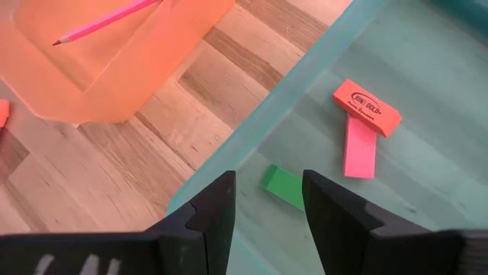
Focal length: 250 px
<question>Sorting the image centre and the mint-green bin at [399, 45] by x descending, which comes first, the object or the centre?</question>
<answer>the object</answer>
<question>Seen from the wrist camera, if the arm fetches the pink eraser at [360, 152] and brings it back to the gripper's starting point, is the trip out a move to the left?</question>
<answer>no</answer>
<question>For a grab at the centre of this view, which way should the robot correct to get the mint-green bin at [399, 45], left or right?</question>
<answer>right</answer>
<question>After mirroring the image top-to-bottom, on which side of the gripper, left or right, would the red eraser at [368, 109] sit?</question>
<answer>right</answer>
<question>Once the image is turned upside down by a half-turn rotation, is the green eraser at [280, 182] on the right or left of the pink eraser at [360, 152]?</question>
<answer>right</answer>
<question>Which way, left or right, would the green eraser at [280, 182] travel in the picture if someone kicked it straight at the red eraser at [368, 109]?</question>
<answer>right</answer>
